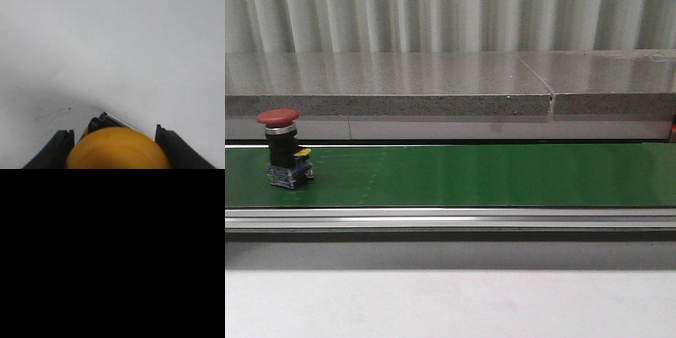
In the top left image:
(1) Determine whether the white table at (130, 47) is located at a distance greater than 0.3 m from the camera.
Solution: no
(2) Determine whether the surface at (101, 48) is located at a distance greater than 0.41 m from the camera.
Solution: no
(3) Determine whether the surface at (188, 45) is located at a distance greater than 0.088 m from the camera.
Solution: yes
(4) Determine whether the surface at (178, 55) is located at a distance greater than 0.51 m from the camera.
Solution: no
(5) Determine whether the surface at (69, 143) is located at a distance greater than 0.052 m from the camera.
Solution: yes
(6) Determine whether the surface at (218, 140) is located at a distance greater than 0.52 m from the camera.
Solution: no
